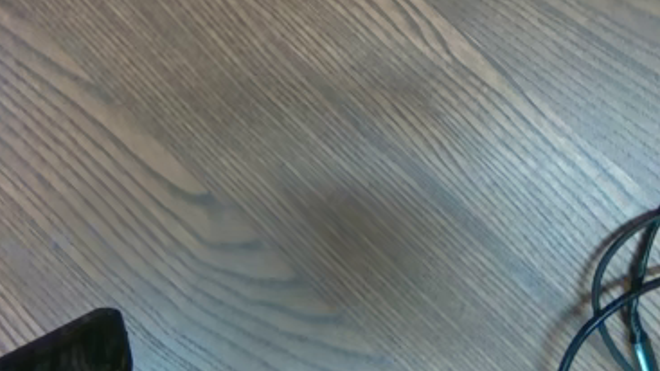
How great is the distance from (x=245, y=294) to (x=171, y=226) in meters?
0.057

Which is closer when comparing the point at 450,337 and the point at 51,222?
the point at 450,337

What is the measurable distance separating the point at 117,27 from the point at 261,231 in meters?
0.146

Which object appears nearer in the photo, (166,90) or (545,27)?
(545,27)

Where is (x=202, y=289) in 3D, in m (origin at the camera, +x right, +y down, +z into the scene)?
(-0.070, 0.057, 0.349)

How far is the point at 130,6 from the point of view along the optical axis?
356mm

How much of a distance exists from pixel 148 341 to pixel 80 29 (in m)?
0.184

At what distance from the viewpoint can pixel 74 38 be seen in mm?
362

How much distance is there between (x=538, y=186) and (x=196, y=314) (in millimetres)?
204

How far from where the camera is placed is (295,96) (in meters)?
0.337

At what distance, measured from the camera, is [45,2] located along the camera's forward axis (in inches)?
14.39

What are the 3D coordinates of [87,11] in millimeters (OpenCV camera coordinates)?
(-140, -102, 361)

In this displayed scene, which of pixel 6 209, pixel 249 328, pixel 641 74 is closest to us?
pixel 641 74

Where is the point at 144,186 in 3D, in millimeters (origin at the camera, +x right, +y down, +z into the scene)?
(-103, 0, 355)

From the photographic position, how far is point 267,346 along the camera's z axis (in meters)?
0.342

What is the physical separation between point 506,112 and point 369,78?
0.079 meters

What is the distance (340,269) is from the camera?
1.093 feet

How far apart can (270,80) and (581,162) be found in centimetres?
18.2

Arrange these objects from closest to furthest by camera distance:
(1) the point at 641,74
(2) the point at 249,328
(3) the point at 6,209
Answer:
(1) the point at 641,74 → (2) the point at 249,328 → (3) the point at 6,209

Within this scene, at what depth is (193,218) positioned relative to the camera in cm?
34.9

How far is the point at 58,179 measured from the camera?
364mm

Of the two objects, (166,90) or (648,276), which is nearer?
(648,276)

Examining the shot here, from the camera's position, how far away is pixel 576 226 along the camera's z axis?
30.8cm
